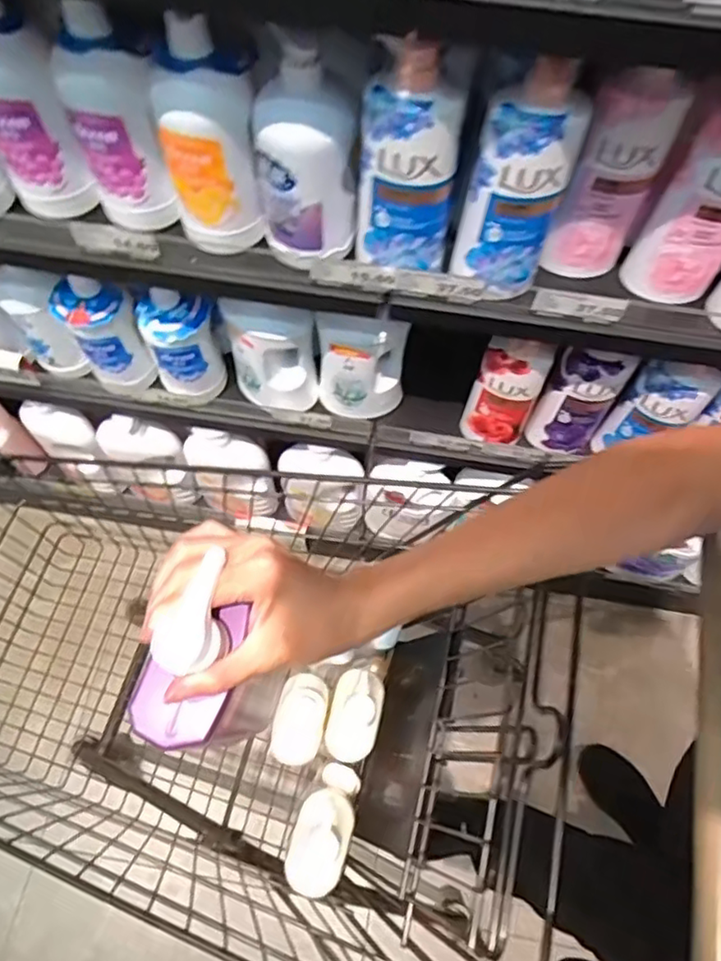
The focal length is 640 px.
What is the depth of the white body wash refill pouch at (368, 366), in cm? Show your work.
Endpoints: (362, 316), (362, 419)
Actual span ~ 14.6 cm
Span in pixels = 419 - 316 = 103 px
Distance from the camera = focal length * actual span / span in pixels = 640 * 14.6 / 103 = 90.7 cm
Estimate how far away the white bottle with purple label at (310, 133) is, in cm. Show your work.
Endpoints: (304, 32), (304, 270)
Actual span ~ 22.4 cm
Span in pixels = 270 - 32 = 238 px
Distance from the camera = focal length * actual span / span in pixels = 640 * 22.4 / 238 = 60.2 cm
